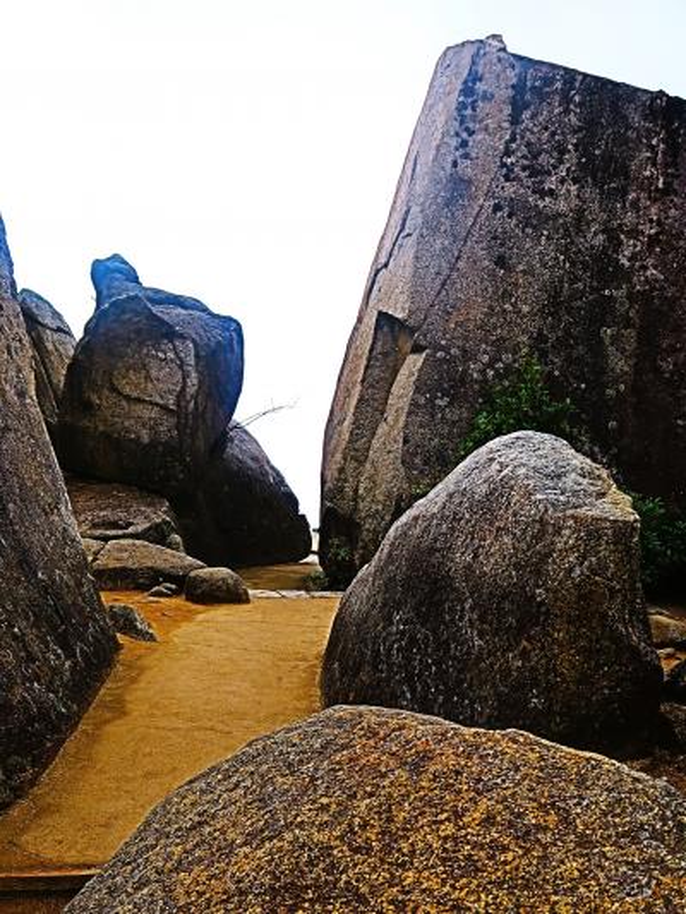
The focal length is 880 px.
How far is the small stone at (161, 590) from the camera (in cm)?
768.0
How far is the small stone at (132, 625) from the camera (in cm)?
569.5
